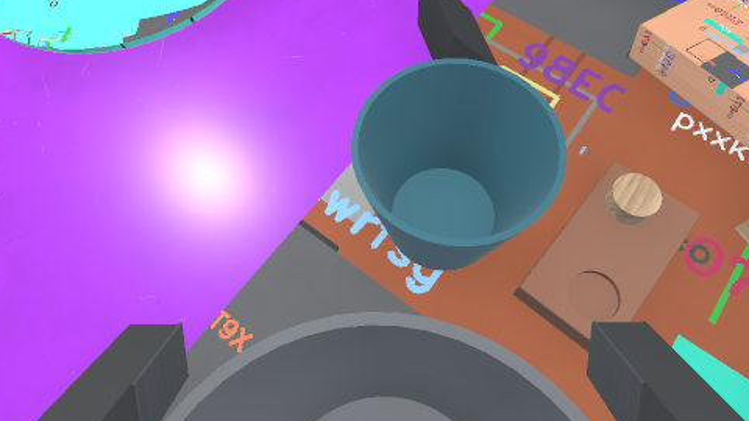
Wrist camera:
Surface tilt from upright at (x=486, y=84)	10 degrees
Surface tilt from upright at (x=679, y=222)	90 degrees
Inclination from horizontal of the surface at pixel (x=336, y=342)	83 degrees
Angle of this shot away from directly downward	22 degrees
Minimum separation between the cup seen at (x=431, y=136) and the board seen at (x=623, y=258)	2 cm
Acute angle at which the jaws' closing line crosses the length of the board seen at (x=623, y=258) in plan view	49 degrees
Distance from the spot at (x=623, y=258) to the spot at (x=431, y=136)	12 cm
